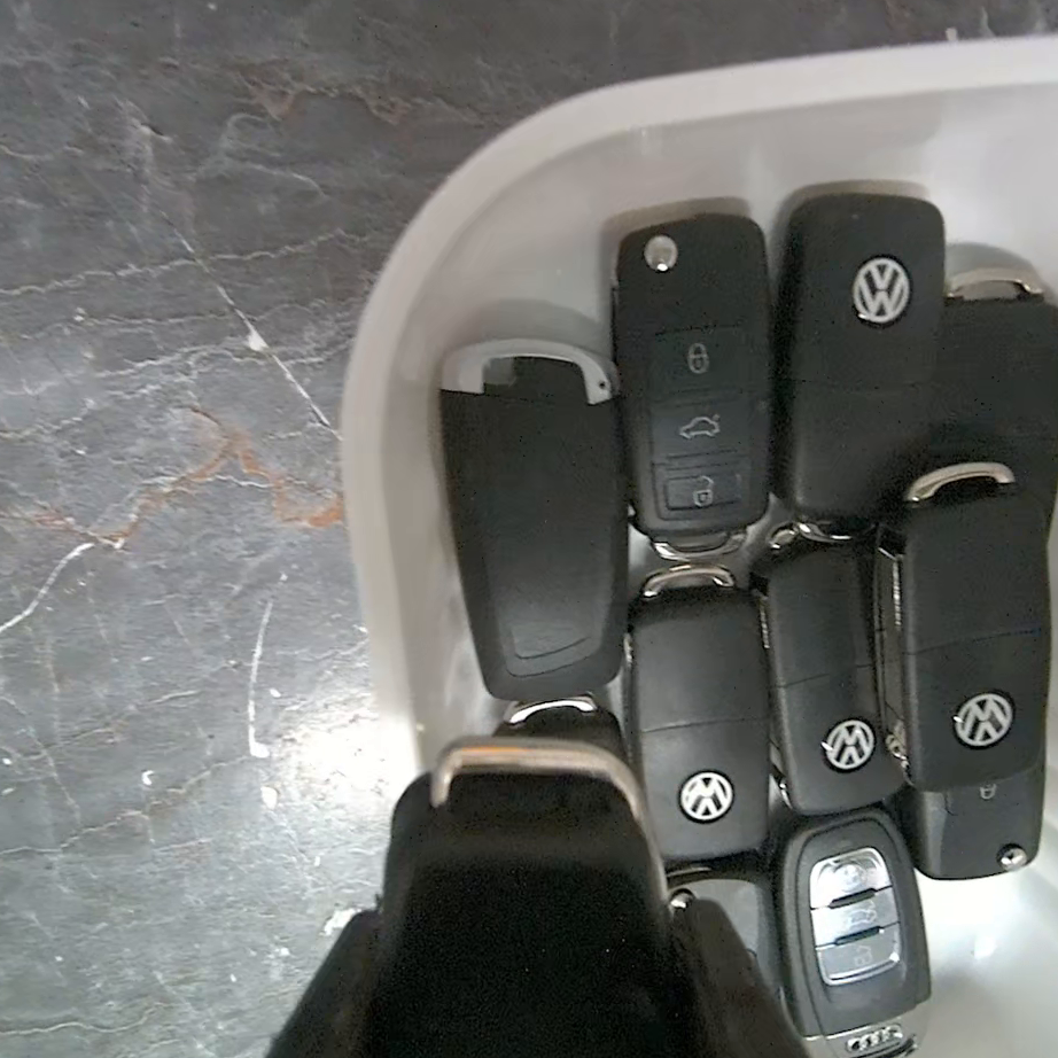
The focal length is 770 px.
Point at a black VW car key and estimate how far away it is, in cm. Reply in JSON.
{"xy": [692, 628], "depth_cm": 17.5}
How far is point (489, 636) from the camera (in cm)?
17.0
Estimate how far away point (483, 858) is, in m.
0.08
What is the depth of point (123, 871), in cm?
19.8
